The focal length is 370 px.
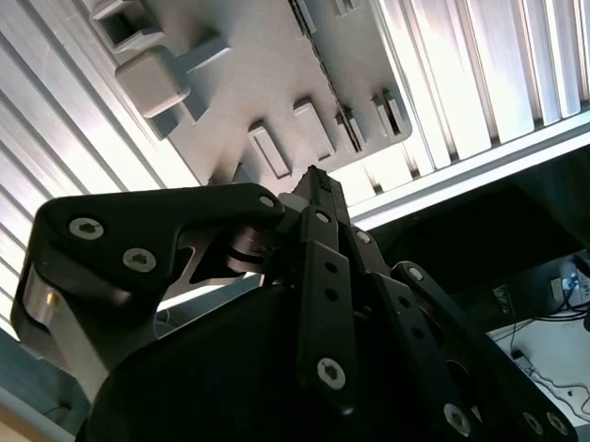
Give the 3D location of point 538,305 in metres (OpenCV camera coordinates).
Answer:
(0.689, 0.238, 1.050)

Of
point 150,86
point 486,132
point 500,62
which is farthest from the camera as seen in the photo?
point 486,132

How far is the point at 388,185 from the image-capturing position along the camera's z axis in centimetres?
38.1

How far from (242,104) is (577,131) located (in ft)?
1.025

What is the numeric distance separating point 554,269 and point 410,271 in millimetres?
1087

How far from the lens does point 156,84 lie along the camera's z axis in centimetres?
19.2

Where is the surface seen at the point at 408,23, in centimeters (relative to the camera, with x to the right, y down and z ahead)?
(9.3, -16.2, 30.2)

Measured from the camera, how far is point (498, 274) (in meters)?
1.019

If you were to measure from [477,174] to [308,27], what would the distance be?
0.219 metres

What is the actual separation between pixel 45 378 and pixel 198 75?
1981mm

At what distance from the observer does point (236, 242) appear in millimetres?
113

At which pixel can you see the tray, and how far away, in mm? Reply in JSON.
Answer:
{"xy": [248, 70], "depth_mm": 317}

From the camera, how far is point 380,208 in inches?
15.61

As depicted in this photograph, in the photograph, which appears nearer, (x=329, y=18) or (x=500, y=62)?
(x=329, y=18)

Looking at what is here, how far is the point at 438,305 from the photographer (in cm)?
10.6

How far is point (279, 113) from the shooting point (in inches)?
13.20

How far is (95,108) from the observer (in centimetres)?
34.5

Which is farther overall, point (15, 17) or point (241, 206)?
point (15, 17)
